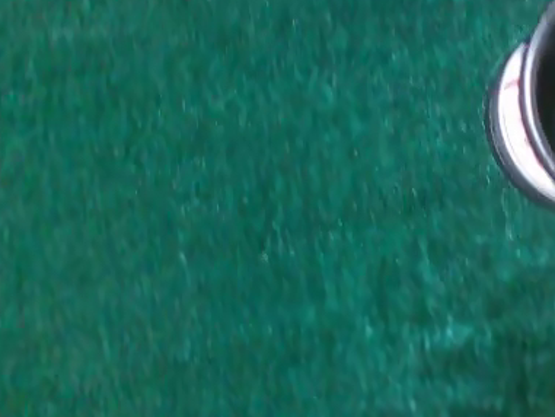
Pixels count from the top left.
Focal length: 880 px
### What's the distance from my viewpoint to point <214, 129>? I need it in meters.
About 0.379 meters.

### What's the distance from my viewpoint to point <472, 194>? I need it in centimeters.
About 37.2 centimeters.

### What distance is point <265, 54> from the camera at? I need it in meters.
About 0.378 meters.

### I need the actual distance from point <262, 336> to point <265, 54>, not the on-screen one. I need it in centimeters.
About 12.0 centimeters.

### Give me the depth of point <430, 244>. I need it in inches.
About 14.7 inches.

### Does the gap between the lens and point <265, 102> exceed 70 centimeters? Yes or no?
No.

